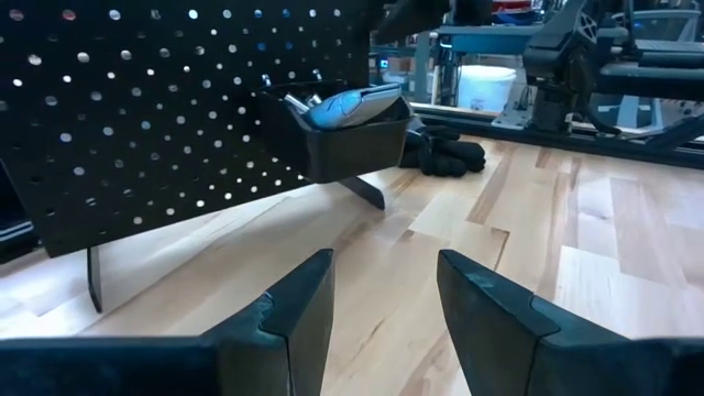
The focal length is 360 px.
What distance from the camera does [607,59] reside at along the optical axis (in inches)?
34.06

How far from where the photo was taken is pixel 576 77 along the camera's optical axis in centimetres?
49.1

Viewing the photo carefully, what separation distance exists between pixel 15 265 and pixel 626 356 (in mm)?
410

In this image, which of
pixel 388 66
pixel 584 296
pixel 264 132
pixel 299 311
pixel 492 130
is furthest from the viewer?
pixel 388 66

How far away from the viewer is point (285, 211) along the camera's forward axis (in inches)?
14.75

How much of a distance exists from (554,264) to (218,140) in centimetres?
29.8

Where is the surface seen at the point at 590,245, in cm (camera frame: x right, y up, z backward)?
(21.0, -4.0, -31.5)

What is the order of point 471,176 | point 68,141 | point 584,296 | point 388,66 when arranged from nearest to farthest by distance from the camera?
point 68,141
point 584,296
point 471,176
point 388,66

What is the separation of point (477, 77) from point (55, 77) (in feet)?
9.09

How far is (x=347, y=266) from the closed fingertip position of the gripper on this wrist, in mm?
187

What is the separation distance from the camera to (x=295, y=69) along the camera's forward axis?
30.9 centimetres

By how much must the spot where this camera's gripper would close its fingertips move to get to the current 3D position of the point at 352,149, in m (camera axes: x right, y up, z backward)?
(-0.012, 0.054, -0.131)

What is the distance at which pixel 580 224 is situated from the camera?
34.7cm

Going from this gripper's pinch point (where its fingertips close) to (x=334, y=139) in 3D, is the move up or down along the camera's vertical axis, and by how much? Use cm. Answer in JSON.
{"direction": "up", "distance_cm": 5.9}

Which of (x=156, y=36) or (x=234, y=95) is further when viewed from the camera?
(x=234, y=95)

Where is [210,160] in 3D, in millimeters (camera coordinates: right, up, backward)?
(-120, 34, -296)

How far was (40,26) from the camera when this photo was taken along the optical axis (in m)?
0.21

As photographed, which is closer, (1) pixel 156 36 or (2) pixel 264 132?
(1) pixel 156 36

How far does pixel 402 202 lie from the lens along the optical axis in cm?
39.0

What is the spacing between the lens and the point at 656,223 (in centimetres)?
34.7

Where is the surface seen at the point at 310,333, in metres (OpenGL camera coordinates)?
(-0.009, -0.027, -0.073)

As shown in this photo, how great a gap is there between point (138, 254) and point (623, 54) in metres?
1.10

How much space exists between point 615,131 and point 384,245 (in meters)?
0.44

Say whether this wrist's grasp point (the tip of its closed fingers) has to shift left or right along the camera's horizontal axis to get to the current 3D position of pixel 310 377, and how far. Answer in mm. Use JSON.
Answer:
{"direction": "left", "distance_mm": 19}

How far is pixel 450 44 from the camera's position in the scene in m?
1.05

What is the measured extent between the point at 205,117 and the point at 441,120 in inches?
17.30

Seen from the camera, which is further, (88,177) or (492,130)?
(492,130)
